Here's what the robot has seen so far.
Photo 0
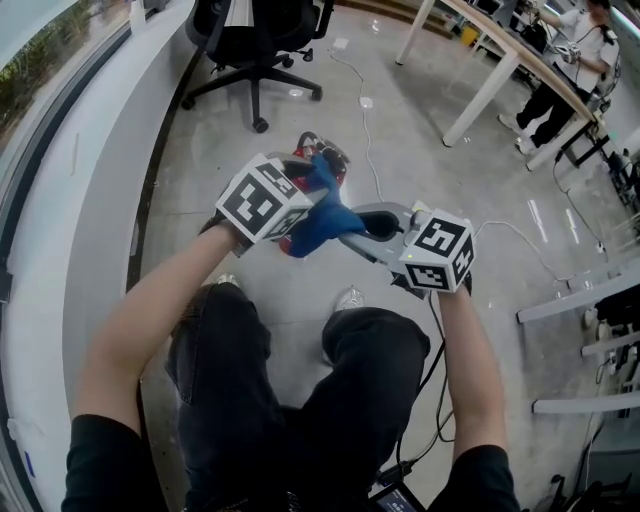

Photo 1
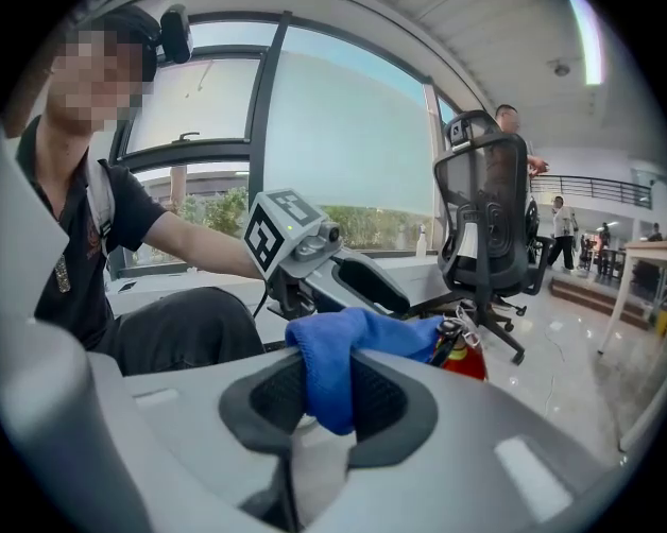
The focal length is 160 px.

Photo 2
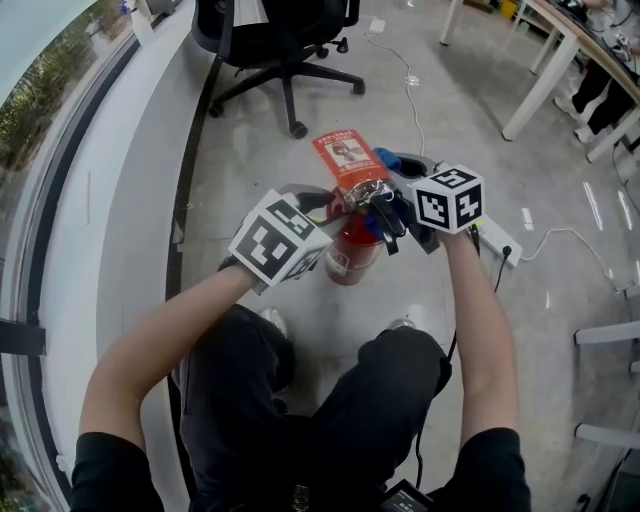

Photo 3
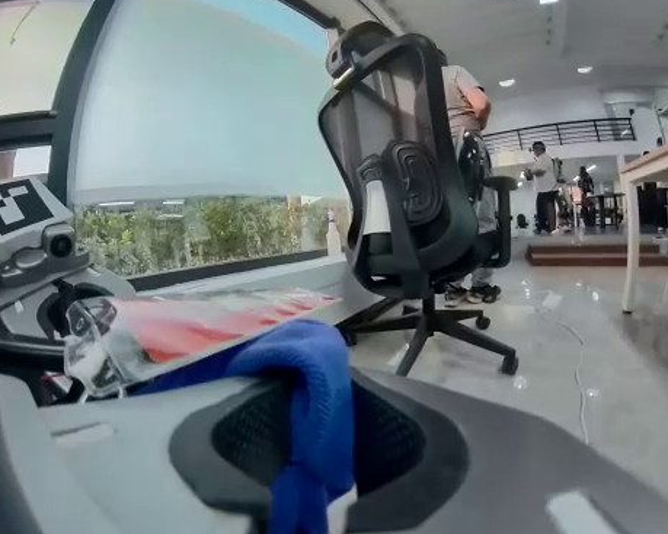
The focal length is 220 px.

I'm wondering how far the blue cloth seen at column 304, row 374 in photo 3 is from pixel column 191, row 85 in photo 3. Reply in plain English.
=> My estimate is 1.287 meters.
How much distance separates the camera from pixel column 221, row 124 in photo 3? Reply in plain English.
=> 0.887 meters or so.
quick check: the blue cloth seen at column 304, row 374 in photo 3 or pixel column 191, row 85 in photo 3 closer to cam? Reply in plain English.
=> The blue cloth seen at column 304, row 374 in photo 3 is nearer the lens.
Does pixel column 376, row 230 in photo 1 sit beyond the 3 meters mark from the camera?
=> No
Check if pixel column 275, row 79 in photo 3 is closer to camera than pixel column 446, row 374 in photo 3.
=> No
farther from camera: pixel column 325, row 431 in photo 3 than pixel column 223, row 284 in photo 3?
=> No
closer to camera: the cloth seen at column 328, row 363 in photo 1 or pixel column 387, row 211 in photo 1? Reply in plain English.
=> The nearer one is the cloth seen at column 328, row 363 in photo 1.
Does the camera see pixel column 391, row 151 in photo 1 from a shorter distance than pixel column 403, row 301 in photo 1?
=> No
